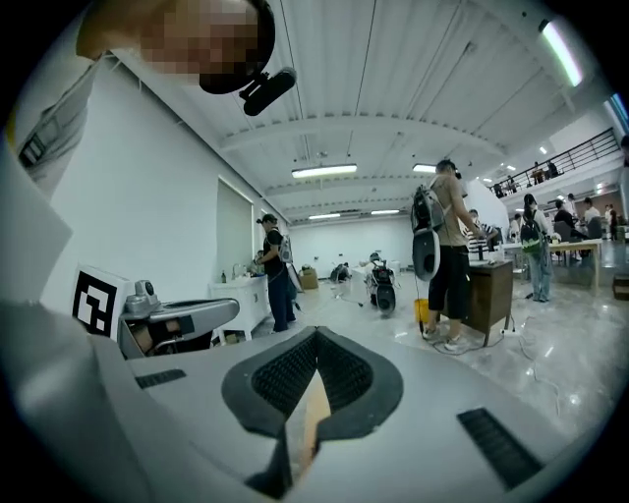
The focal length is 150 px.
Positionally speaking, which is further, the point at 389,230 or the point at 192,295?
the point at 389,230

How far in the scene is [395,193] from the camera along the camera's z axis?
4414 millimetres

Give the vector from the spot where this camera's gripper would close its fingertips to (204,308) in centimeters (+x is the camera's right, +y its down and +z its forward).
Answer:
(-11.6, 0.8, 2.7)

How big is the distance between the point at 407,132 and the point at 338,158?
1.359 meters

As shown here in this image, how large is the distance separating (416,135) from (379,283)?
2653mm

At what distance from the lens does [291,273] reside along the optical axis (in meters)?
2.077

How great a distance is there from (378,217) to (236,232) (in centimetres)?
486.8

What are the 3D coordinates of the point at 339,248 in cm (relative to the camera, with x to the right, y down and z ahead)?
(81.2, -16.6, 540.4)

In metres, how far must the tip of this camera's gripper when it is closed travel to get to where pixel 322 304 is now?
3.189

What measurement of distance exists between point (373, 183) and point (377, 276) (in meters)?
2.571

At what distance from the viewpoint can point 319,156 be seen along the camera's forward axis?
2.082 metres

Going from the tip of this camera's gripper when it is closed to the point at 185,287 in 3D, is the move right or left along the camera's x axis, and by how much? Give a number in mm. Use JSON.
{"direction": "left", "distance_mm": 1417}

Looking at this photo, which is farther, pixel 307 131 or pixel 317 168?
pixel 317 168

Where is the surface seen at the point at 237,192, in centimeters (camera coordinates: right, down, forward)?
(-163.1, -123.6, 269.6)

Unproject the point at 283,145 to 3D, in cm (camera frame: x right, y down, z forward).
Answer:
(-56.5, -178.2, 213.7)

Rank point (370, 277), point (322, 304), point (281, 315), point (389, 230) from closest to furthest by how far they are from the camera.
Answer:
point (281, 315)
point (370, 277)
point (322, 304)
point (389, 230)

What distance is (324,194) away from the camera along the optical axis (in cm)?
426.4

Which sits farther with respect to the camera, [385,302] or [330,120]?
[385,302]

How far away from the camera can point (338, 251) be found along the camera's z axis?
5400 mm

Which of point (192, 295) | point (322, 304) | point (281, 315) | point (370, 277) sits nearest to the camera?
point (192, 295)

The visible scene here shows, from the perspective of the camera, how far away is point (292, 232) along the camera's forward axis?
5475 millimetres

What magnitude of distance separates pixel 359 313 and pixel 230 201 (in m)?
3.048

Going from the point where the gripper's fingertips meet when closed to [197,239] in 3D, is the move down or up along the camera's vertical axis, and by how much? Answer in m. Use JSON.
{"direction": "up", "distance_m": 0.218}

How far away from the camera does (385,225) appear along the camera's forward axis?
5352 millimetres

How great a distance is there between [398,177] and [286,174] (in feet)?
9.541

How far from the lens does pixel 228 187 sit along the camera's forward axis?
7.842ft

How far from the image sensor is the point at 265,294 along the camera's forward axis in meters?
2.322
